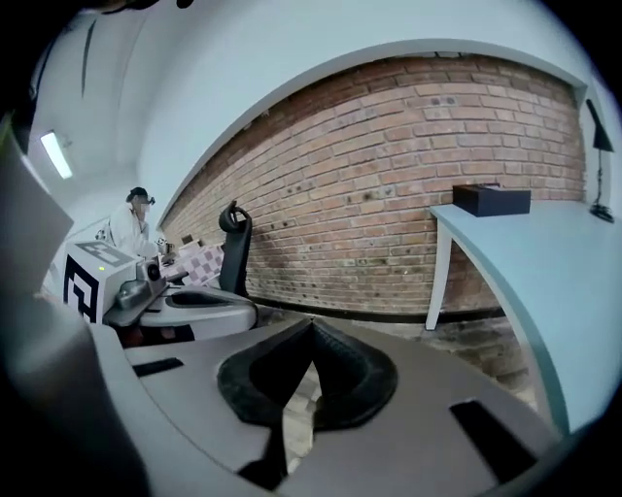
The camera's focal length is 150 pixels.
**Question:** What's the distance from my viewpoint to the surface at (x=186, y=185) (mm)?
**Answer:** 1153

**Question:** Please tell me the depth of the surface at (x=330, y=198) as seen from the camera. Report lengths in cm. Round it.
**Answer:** 71

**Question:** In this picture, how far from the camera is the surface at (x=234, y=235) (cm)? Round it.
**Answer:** 81

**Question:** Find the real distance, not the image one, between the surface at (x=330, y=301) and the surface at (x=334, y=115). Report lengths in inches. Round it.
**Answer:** 44

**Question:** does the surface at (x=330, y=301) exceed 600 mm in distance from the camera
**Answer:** yes

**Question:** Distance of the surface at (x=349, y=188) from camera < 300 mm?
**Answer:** no

